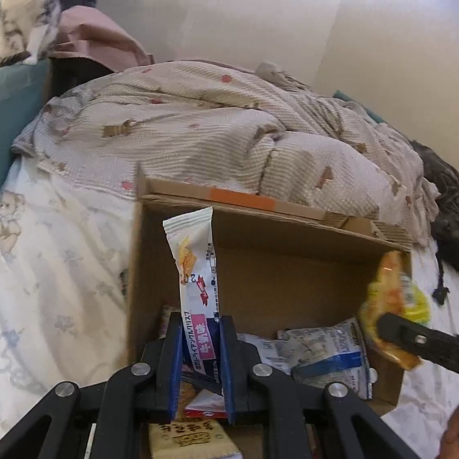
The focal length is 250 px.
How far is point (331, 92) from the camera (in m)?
1.17
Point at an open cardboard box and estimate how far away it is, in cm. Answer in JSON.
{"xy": [278, 242], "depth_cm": 21.6}
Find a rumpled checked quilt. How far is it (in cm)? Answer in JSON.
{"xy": [218, 133], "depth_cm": 40.8}
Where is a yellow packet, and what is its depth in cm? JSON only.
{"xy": [190, 442], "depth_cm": 13.8}
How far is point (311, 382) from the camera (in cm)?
21.5
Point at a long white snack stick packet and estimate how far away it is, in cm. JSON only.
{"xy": [195, 278], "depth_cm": 11.2}
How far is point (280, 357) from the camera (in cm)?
19.4
